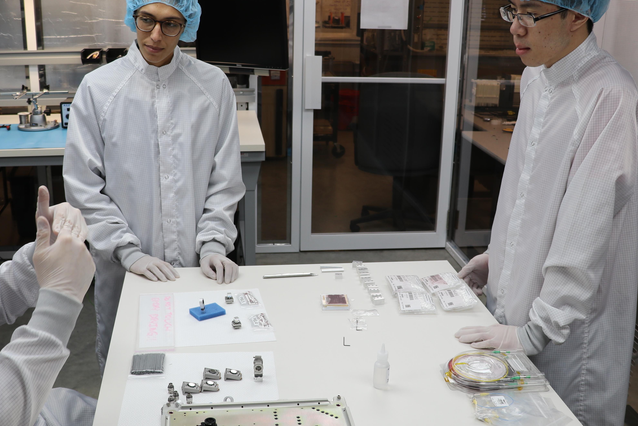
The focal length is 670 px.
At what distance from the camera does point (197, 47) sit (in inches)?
147

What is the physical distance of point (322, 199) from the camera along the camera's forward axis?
4.43m

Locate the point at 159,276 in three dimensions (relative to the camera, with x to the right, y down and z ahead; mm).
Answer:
(-472, 187, 1979)

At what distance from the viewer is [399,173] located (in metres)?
4.44

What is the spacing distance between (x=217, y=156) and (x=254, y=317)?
74 cm

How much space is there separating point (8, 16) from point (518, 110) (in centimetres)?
305

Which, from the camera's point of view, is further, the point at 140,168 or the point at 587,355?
the point at 140,168

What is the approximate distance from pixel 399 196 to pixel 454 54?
97 cm

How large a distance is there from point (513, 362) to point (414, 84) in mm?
2976

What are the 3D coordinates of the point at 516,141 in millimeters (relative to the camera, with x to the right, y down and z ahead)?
(541, -195, 1866)

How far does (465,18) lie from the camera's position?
414 centimetres

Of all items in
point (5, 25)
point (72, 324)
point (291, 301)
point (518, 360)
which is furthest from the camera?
point (5, 25)

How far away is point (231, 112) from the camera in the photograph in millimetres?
2319

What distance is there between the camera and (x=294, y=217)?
4.37 meters

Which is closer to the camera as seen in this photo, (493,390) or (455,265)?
(493,390)

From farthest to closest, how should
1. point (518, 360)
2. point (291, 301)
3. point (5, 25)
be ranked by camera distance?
point (5, 25), point (291, 301), point (518, 360)

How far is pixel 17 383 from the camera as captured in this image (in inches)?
44.4

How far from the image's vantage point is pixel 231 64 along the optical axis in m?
3.66

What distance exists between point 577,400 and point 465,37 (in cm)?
289

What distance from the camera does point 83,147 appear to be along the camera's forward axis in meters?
2.13

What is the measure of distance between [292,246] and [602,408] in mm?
2849

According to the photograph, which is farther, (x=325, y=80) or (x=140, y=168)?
(x=325, y=80)

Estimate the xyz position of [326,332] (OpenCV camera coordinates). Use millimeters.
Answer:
(20, 302, 1697)
